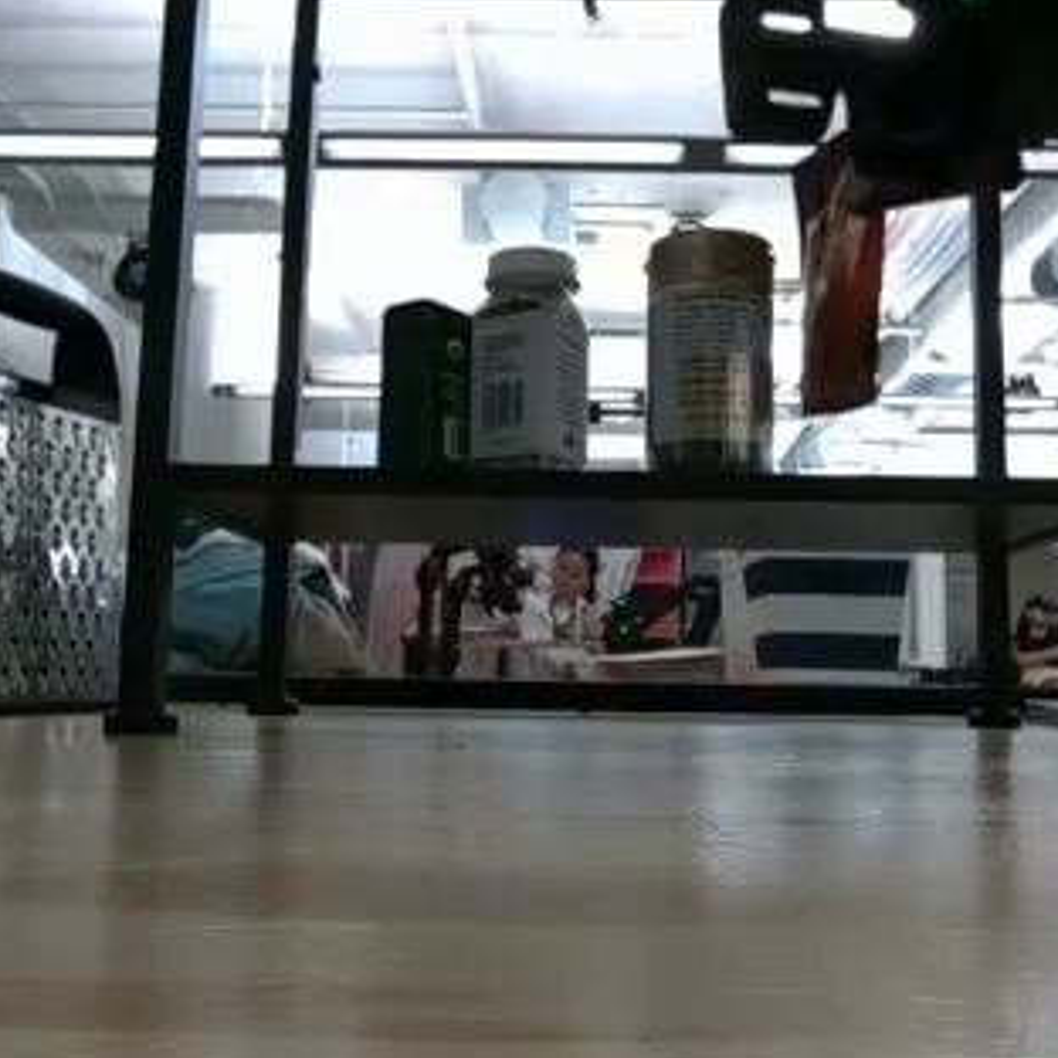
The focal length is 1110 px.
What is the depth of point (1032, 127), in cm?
38.7
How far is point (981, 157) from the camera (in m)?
0.424
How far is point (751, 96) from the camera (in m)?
0.370
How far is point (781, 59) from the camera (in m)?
0.372
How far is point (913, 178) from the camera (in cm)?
41.4
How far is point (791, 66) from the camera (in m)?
0.373
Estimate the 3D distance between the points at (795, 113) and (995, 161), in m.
0.101
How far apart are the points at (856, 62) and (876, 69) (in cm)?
0.8
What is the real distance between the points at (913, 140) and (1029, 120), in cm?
3.9
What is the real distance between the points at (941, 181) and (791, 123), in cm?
8.9
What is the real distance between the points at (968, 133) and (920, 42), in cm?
3.5
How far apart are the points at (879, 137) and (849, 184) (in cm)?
7.5
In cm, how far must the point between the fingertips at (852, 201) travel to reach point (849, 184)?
1.4
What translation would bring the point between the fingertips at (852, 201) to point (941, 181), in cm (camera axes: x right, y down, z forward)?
2.1, 1.0, -5.6
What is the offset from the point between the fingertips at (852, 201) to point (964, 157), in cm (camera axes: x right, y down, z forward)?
2.7, 0.4, -6.6
